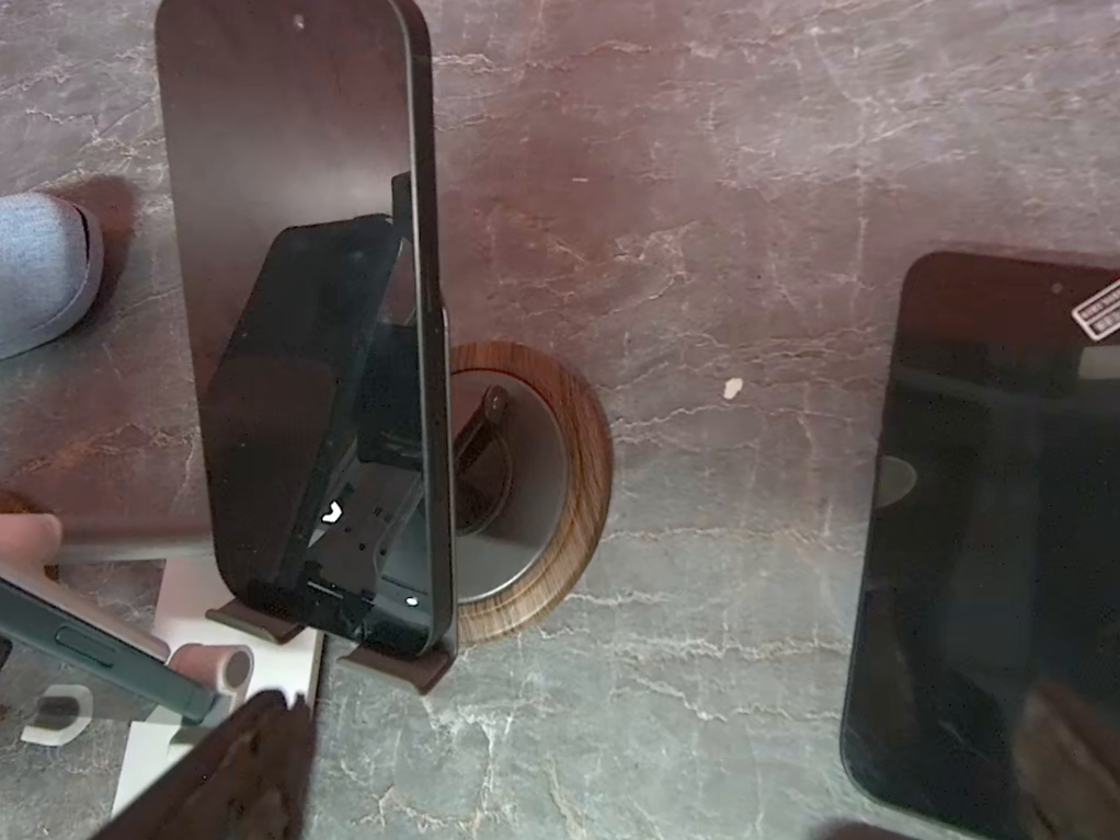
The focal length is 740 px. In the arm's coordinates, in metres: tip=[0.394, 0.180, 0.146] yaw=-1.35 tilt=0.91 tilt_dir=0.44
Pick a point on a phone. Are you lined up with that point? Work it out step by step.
Phone: at (1019, 445)
Spot straight below the gripper: (765, 689)
Error right in the image ≈ 0.078 m
Error up in the image ≈ 0.058 m
Image right, in the arm's axes = (cos(yaw), sin(yaw)) = (cos(-1.35), sin(-1.35)) = (0.219, -0.976)
Image up, in the arm's axes = (-sin(yaw), cos(yaw)) = (0.976, 0.219)
Move = error right * image right + error up * image up = 0.078 * (0.219, -0.976) + 0.058 * (0.976, 0.219) = (0.074, -0.063) m
Target = tip + move = (0.394, 0.180) + (0.074, -0.063) = (0.468, 0.117) m
Length of the move = sqrt(0.074^2 + (-0.063)^2) = 0.097 m
Lined up (within 0.02 m)? 0.097 >= 0.02, so no
